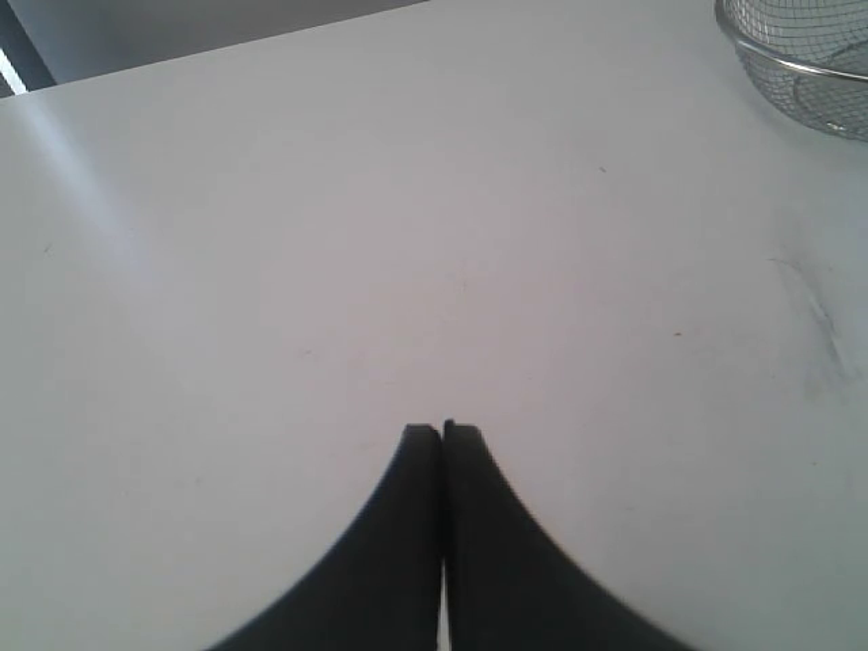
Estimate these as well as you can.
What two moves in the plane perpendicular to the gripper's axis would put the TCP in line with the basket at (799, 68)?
173 millimeters right and 60 millimeters up
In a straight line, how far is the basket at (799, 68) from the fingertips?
~299 millimeters
